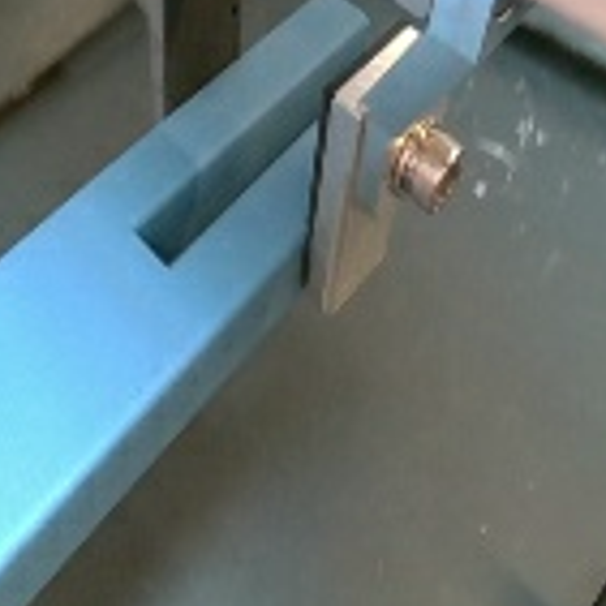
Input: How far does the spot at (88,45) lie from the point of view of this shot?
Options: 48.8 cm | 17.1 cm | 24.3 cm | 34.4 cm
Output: 24.3 cm
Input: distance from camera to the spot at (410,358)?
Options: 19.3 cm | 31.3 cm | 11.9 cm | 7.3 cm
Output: 19.3 cm
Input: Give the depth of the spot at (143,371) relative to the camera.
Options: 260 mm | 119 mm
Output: 119 mm
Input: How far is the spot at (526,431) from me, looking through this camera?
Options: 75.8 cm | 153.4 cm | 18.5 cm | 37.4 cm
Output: 18.5 cm
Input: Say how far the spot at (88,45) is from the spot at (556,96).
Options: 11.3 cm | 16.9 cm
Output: 16.9 cm
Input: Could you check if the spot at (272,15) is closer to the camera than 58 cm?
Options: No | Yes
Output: Yes
